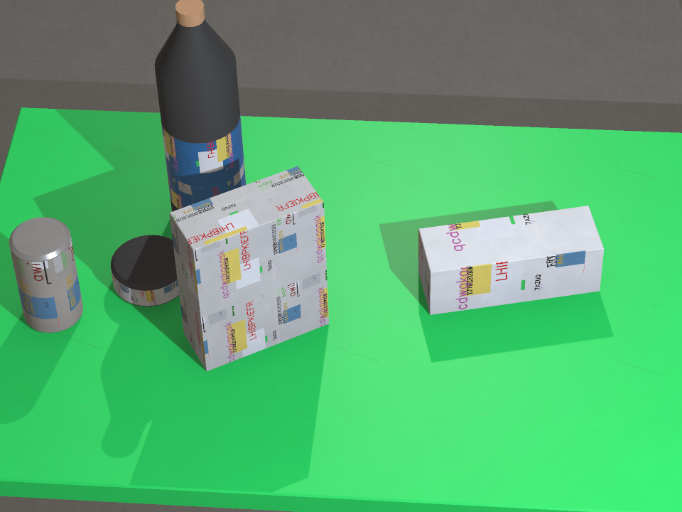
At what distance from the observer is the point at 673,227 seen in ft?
7.574

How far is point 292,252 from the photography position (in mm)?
2111

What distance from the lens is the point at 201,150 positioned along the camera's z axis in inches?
86.81

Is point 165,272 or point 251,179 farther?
point 251,179

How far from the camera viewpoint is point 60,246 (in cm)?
214.0

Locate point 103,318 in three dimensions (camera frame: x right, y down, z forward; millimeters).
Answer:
(-264, 70, 2231)

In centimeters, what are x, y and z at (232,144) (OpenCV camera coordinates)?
(-12.0, -12.4, 222.2)

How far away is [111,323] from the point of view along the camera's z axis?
7.306 feet

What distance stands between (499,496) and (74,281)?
51.9 cm

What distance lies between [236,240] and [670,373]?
49.3cm

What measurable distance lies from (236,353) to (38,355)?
0.714 ft

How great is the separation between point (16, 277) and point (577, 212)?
62.0 centimetres

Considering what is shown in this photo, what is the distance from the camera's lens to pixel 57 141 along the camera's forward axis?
2.432m

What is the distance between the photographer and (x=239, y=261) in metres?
2.081

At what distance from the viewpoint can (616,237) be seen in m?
2.300

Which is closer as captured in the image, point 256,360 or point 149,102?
point 256,360

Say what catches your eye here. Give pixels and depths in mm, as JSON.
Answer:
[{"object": "box", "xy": [251, 267], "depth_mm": 2096}]

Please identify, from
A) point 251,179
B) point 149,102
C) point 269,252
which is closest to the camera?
point 269,252
